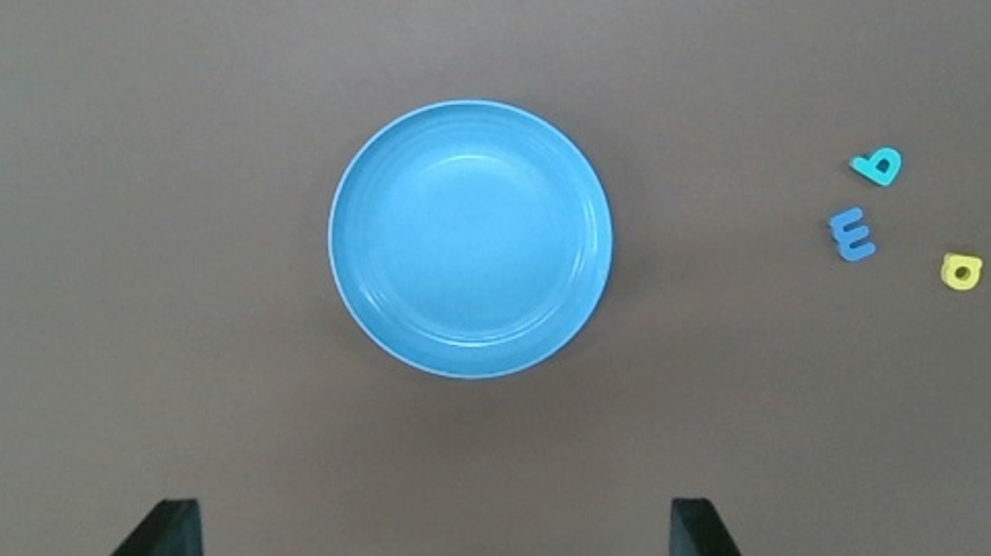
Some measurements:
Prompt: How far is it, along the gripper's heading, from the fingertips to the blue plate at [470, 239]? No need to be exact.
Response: 16 in

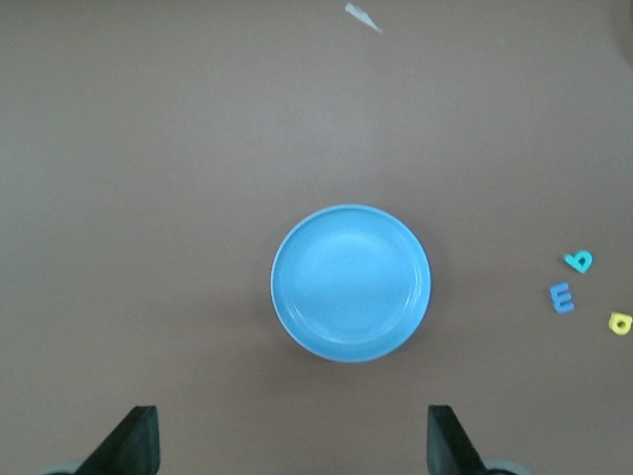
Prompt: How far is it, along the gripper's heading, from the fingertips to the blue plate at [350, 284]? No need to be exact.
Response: 17 in

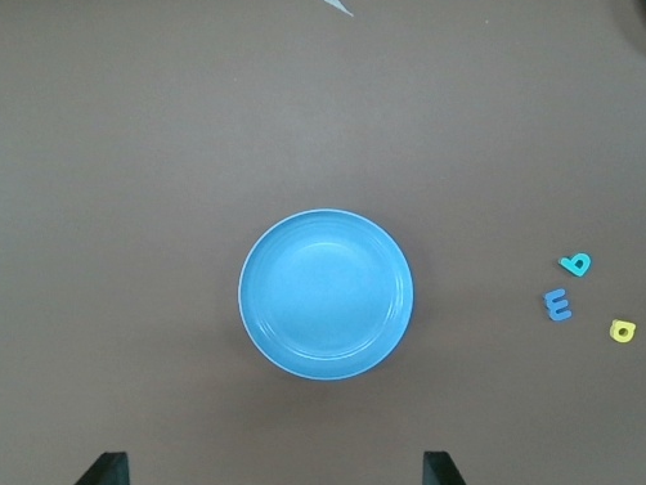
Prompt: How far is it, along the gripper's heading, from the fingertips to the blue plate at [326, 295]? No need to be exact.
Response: 17 in

